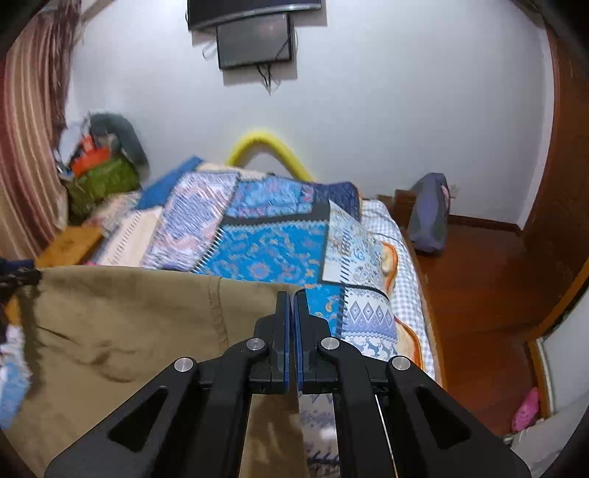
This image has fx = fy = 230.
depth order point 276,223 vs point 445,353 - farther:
point 445,353
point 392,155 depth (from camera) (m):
1.168
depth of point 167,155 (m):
1.358
